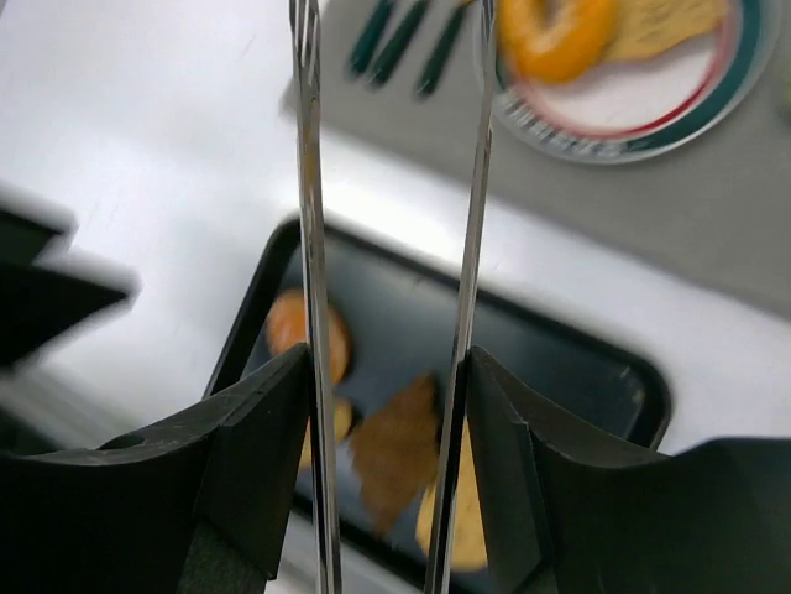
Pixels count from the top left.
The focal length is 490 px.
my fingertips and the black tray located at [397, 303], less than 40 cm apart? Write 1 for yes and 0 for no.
1
